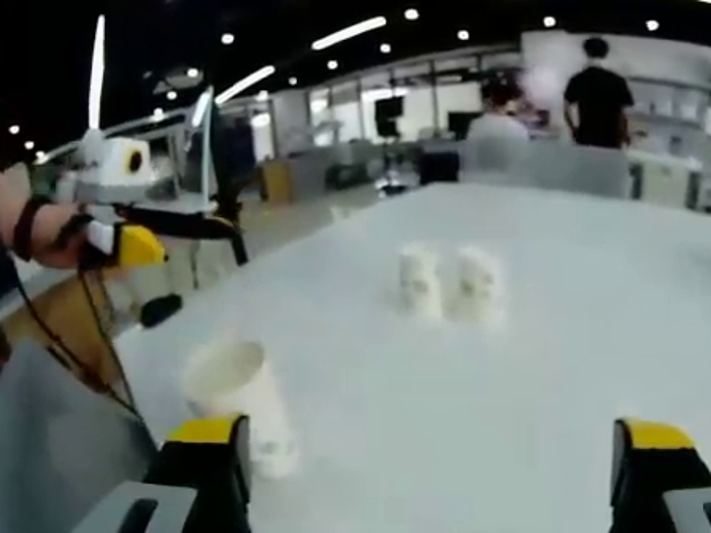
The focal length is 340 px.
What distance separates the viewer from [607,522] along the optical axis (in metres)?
0.126

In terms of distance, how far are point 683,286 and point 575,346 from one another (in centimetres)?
26.8

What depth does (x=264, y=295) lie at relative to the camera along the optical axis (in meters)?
0.566

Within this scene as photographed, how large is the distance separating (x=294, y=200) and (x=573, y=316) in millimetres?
5237

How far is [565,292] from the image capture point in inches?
15.91

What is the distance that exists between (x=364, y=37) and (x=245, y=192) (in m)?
3.410

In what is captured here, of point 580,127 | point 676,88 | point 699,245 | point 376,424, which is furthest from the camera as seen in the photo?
point 676,88

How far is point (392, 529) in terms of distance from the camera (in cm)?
17.8

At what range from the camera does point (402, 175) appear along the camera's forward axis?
16.838 ft

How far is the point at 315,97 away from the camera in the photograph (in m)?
5.505

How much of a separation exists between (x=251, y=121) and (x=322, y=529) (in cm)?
647.1

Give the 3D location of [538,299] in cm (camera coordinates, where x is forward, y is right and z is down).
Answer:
(40.3, 24.4, 4.4)

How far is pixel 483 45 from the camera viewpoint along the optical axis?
425.1cm

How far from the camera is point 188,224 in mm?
330

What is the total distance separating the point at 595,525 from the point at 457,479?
110mm

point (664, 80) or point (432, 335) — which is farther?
point (664, 80)

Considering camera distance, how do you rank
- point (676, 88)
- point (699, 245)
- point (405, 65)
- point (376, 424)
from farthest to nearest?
point (405, 65), point (676, 88), point (699, 245), point (376, 424)

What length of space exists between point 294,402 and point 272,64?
6.069 metres

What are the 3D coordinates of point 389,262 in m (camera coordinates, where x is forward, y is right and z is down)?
(0.604, 0.061, -0.007)

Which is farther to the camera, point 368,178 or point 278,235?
point 368,178

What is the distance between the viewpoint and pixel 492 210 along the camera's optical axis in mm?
830

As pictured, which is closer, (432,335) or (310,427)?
(310,427)

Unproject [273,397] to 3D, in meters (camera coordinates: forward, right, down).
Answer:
(0.217, -0.060, 0.089)
